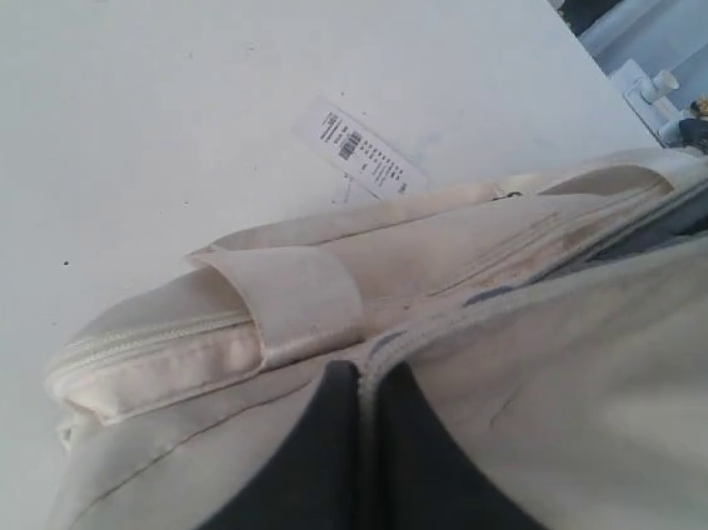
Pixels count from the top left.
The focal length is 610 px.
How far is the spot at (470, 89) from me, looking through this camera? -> 59.5 centimeters
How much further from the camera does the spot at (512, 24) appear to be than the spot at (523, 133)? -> 9.3 centimeters
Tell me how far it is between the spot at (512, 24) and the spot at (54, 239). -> 56.1 centimeters
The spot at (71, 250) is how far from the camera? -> 33.8 centimeters
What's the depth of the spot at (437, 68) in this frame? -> 58.4 centimeters
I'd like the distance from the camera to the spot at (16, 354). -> 30.2 centimeters
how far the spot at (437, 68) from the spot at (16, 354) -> 43.8 centimeters
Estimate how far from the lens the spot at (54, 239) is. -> 33.6 centimeters
